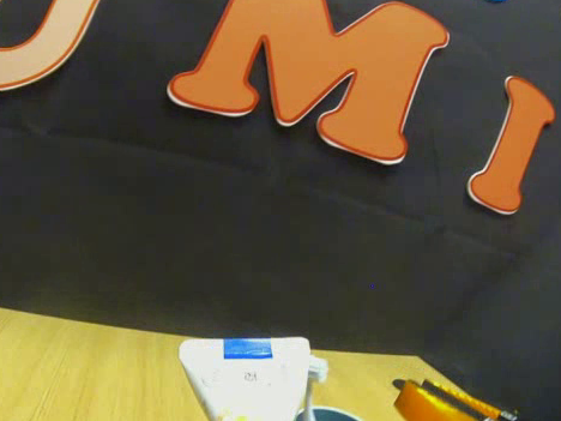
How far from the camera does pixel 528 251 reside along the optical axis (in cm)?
76.0

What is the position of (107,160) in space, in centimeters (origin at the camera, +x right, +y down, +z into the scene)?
(-22.6, -8.5, 47.3)

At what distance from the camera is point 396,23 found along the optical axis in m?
0.530

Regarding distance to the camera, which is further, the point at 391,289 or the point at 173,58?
the point at 391,289

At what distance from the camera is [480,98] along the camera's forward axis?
0.616 metres

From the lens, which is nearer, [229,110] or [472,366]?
[229,110]

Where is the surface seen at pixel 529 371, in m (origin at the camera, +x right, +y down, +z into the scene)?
(0.533, 0.340, 0.613)

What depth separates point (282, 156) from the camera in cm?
54.9

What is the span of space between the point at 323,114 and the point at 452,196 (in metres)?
0.293

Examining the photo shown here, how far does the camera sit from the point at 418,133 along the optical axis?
601mm

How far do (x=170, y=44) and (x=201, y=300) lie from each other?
43.1 centimetres

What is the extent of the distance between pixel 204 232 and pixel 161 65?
0.902 ft

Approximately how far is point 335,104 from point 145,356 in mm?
504

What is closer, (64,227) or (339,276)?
(64,227)

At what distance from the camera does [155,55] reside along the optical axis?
1.490 ft

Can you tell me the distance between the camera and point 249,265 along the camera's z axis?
58.1 centimetres

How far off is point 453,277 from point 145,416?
0.628 m

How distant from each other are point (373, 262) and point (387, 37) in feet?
1.403

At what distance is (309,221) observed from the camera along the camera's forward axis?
0.590 metres

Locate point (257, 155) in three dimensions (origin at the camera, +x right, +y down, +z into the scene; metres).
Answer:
(-0.032, -0.089, 0.537)

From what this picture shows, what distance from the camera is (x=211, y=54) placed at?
474 mm
